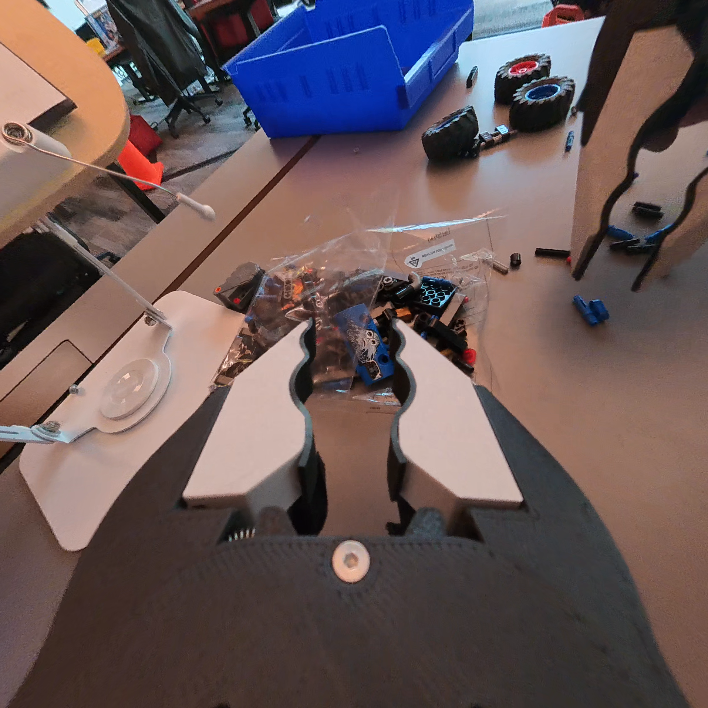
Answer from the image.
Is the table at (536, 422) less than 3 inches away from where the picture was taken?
Nope
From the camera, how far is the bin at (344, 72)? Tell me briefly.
Estimated at 14.2 inches.
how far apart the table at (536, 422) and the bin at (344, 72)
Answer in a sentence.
It's about 17.3 inches.
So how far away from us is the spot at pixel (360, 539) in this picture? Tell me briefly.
About 2.0 inches.
